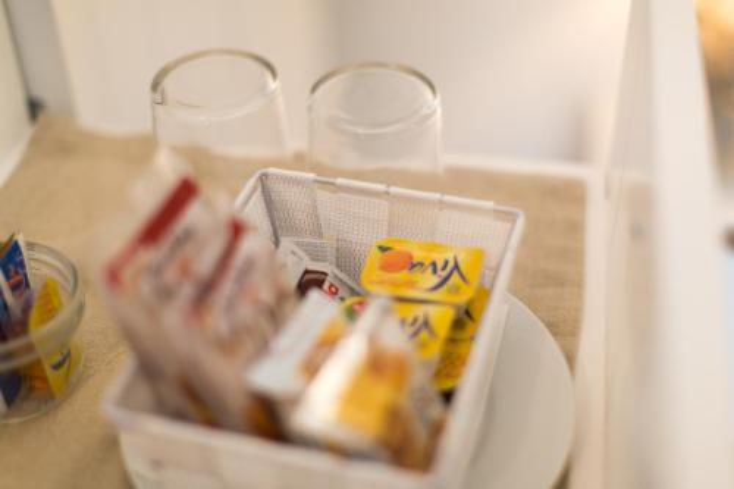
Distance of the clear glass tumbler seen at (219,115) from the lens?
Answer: roughly 72.5 cm
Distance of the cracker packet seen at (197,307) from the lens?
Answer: roughly 52.1 cm
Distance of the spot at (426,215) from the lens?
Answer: roughly 65.6 cm
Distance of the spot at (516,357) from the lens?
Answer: roughly 68.8 cm
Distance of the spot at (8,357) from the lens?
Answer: roughly 66.3 cm
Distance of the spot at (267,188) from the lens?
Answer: roughly 66.7 cm
